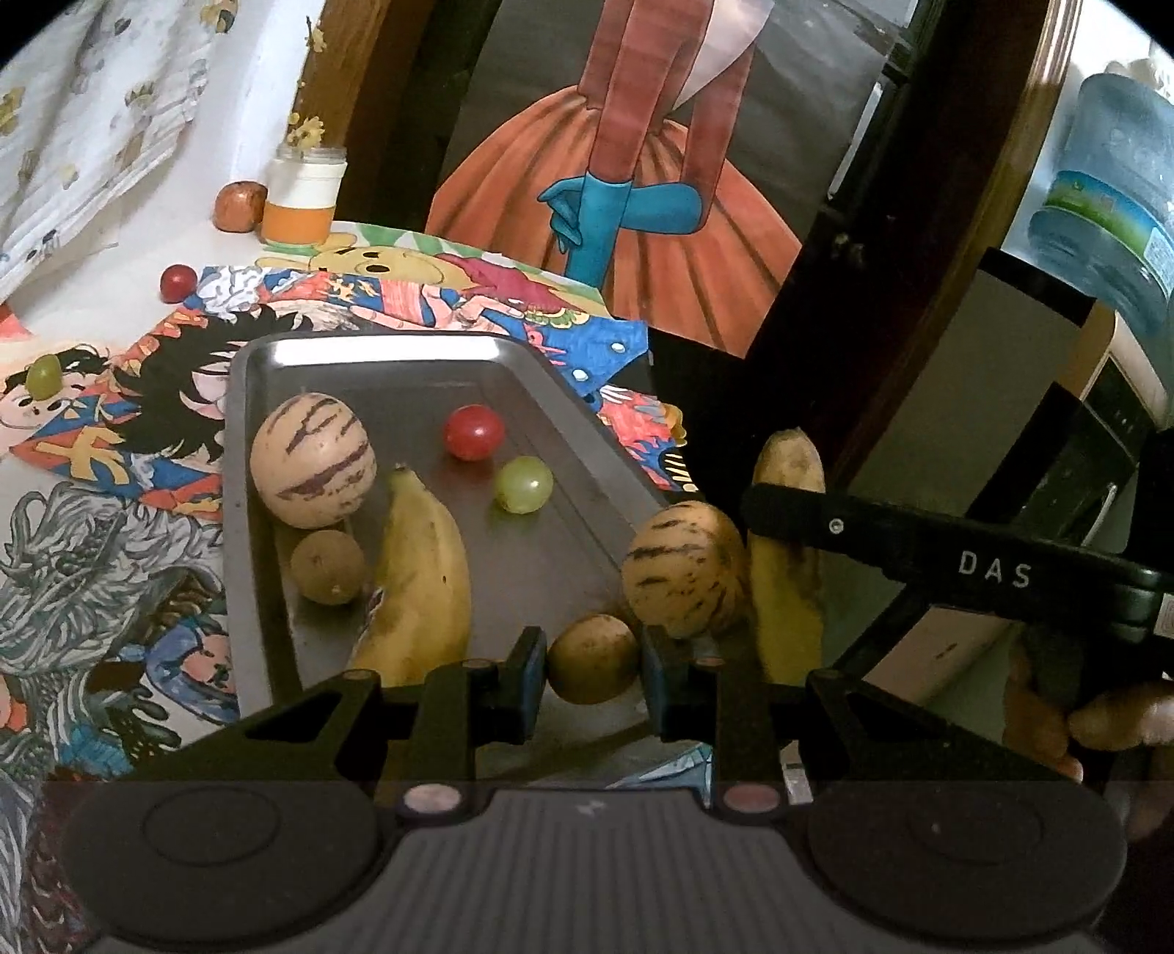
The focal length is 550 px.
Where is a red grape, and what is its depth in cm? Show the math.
Pixel: (475, 432)
Edge pixels: (444, 432), (504, 432)
Size in the image = 504 - 444 = 60 px
True size ~ 3.0 cm
Distance = focal length * true size / size in the image = 550 * 3.0 / 60 = 27.5 cm
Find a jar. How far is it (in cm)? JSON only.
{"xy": [303, 177], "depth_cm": 40.5}
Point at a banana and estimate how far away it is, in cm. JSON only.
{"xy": [422, 604], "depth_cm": 15.8}
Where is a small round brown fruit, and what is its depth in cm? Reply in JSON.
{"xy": [328, 568], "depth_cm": 16.9}
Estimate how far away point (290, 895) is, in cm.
3.9
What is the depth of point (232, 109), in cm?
38.5
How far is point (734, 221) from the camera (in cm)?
78.3
